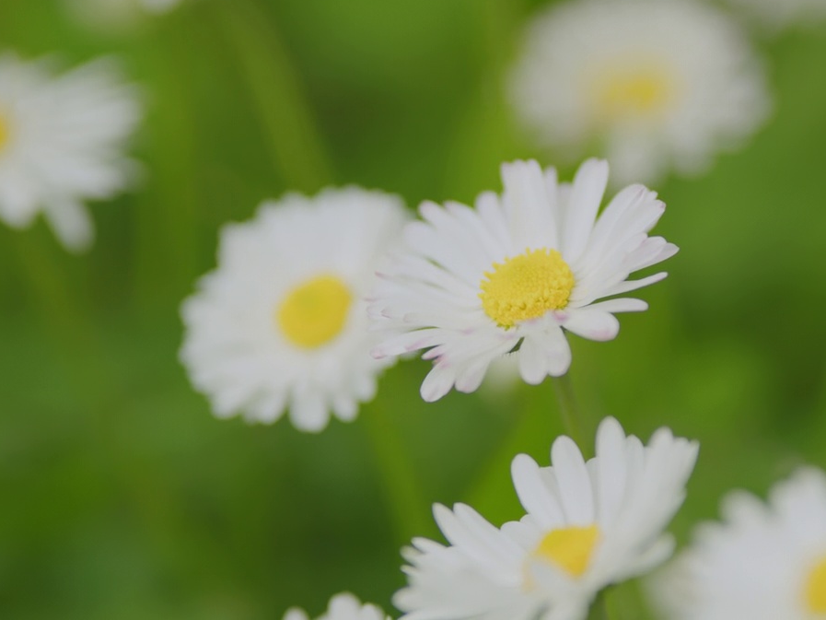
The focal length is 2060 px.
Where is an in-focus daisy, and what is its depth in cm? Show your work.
Location: (517, 275)
Edges: (374, 348), (664, 207)
Apparent size = sqrt((664 - 374)**2 + (348 - 207)**2) = 322 px
True size ~ 2.4 cm
Depth = focal length * true size / apparent size = 2060 * 2.4 / 322 = 15.4 cm
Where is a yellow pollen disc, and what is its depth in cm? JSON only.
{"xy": [526, 286], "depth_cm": 15.0}
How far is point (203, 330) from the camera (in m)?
0.181
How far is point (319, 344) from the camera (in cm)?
17.8
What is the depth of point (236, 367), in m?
0.179
